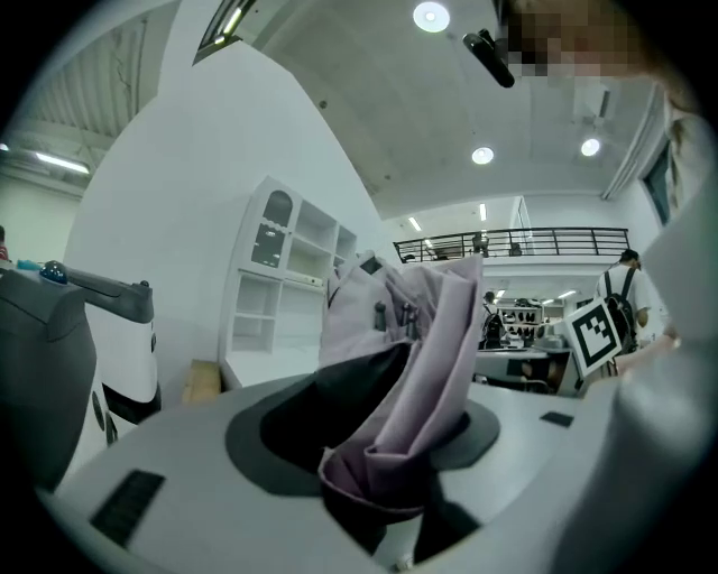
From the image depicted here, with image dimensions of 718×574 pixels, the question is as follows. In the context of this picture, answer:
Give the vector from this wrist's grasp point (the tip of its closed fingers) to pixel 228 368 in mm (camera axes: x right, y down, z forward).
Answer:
(-679, 356, 580)

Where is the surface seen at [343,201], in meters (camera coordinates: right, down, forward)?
(-0.184, -1.010, 1.825)

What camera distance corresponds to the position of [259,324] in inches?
43.75

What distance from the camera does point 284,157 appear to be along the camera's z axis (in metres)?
1.208

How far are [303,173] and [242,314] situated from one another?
135.8cm

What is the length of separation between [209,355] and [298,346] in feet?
2.267

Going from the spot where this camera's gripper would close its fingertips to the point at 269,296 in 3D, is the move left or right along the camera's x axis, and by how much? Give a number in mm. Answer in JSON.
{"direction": "left", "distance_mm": 630}

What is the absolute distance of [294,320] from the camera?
4.464ft

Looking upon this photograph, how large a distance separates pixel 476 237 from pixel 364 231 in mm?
3836

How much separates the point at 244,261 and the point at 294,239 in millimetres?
406

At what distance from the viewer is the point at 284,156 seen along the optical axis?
3.952 ft

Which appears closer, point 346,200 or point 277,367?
point 277,367

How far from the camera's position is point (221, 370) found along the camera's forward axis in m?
0.776

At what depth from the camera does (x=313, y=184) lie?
4.856ft

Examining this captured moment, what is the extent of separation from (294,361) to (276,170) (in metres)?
1.482

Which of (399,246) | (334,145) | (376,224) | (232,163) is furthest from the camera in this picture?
(399,246)

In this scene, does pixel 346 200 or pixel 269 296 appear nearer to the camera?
pixel 269 296

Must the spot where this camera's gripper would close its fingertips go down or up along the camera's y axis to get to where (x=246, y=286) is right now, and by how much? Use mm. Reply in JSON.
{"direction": "up", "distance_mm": 67}

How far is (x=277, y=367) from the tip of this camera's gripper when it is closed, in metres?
0.918

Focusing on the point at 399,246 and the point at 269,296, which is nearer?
the point at 269,296

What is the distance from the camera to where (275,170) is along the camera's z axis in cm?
115.8

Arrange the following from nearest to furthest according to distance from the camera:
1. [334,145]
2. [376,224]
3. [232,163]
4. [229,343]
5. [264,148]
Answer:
1. [229,343]
2. [232,163]
3. [264,148]
4. [334,145]
5. [376,224]

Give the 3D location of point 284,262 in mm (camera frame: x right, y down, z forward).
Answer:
(-484, -164, 1028)

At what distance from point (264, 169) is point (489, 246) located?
5.184 m

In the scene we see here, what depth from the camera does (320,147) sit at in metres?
1.518

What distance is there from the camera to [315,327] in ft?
5.041

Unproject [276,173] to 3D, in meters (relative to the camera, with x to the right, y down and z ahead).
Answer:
(-0.693, -0.963, 1.169)
